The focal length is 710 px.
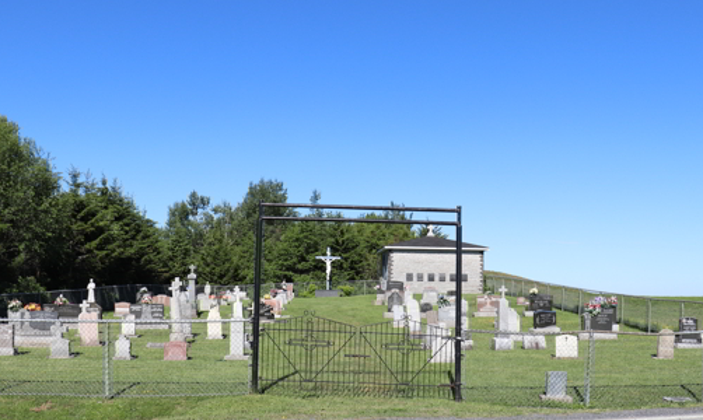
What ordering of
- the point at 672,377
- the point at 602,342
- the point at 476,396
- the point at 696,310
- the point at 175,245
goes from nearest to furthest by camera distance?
the point at 476,396 → the point at 672,377 → the point at 602,342 → the point at 696,310 → the point at 175,245

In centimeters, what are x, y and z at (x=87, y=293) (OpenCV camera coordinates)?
(-1518, 479, 4082)

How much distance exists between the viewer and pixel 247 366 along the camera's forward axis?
57.5ft

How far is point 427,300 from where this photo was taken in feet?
133

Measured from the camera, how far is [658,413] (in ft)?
39.2

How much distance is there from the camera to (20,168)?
49840 millimetres

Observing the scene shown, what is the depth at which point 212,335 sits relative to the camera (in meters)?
25.1

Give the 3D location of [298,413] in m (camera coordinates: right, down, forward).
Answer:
(-0.86, 3.33, 11.61)

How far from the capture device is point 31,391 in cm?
1364

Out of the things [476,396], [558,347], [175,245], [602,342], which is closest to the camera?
[476,396]

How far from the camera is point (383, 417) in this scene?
37.2 feet

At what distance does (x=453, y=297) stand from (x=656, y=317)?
1292 centimetres

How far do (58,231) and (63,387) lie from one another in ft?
122

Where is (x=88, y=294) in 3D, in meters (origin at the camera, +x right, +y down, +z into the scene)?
(-13.91, 4.49, 37.59)

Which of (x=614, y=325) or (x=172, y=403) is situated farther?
(x=614, y=325)

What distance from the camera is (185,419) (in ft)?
36.8

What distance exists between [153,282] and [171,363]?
147 feet

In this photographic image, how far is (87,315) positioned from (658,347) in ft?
61.6

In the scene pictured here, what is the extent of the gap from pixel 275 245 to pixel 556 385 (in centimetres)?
6553

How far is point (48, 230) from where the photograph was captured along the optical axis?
47.0 meters

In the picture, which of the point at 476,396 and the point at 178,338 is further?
the point at 178,338

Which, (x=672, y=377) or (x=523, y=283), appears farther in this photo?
(x=523, y=283)

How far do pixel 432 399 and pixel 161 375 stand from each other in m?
6.46
